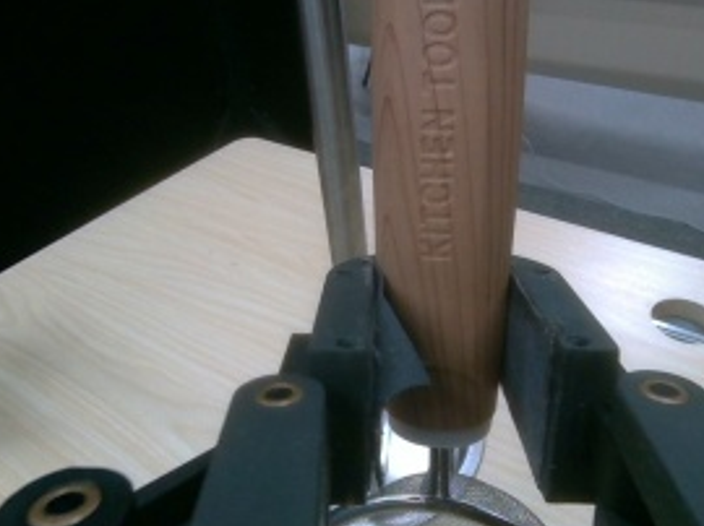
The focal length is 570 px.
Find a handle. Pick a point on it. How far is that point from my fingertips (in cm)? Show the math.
Where the fingertips would meet: at (429, 298), depth ≈ 11.2 cm
Handle: at (447, 175), depth ≈ 8.8 cm
Ahead = object depth − fingertip depth = 8.8 − 11.2 = -2.4 cm
Right of the fingertips ≈ 0.1 cm
Down from the fingertips ≈ -2.0 cm
Straight-line distance = √(ahead² + right² + down²) = √((-2.4)² + 0.1² + (-2.0)²) = 3.1 cm
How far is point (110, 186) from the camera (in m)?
1.378
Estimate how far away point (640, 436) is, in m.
0.065
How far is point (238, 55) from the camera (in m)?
1.581
